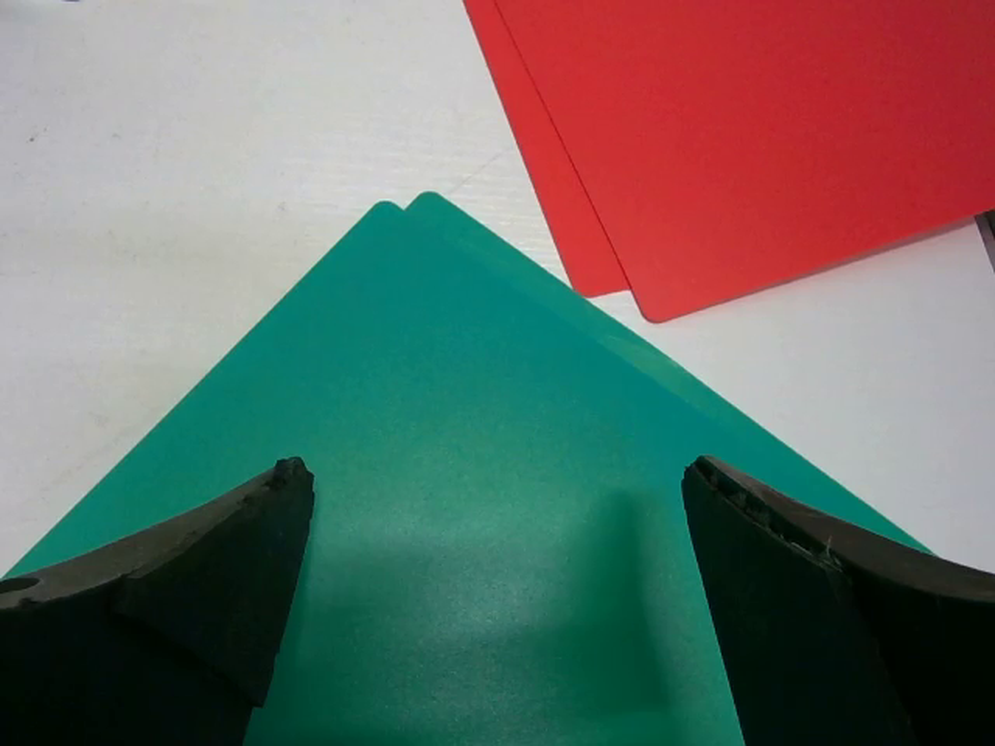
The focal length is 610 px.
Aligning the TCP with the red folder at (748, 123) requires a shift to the right.
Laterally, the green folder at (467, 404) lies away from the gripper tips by 0.8 centimetres to the left.
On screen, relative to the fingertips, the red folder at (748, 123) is higher.
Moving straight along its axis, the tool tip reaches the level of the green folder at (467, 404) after 2.7 centimetres.
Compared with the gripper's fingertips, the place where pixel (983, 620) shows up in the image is lower.
